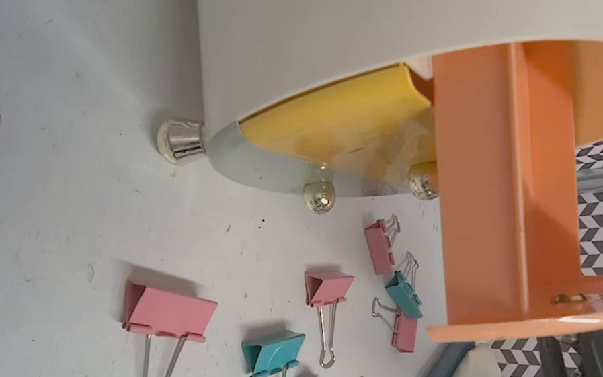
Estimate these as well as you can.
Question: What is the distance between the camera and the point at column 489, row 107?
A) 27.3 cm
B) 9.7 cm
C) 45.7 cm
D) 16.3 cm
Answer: D

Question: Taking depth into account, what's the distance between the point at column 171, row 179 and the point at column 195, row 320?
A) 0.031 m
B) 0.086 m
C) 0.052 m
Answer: B

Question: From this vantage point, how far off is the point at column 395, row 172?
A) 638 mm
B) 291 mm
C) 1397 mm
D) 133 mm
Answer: B

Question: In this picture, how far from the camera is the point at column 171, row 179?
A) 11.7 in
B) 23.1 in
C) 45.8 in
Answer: A

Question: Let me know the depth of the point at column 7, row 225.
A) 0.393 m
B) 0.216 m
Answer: B

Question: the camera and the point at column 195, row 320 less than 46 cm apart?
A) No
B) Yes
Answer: B

